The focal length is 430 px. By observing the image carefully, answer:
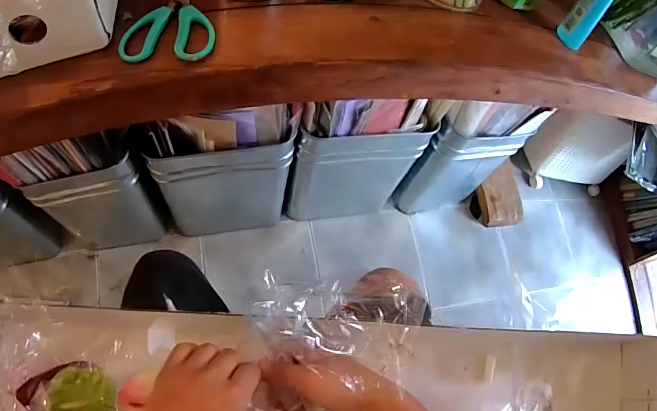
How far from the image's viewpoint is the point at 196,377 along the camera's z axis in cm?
33.3

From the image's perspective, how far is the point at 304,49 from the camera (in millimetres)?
451

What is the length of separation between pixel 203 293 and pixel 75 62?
43.7 centimetres

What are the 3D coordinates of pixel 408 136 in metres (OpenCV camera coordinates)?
(0.169, -0.146, 0.878)

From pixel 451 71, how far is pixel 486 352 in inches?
14.02

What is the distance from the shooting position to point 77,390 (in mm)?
388

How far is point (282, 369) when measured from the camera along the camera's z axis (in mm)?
419

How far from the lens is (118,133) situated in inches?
26.27

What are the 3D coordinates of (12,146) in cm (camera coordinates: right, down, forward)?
(-35.4, -8.8, 39.5)

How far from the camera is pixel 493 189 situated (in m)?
1.29

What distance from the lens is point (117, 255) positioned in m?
1.14

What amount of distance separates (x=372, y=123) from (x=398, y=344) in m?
0.47

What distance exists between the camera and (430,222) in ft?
4.18

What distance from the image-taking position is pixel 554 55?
569 millimetres

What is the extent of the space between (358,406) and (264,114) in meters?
0.53

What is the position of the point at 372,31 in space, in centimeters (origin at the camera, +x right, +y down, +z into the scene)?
(5.9, -20.8, 48.2)
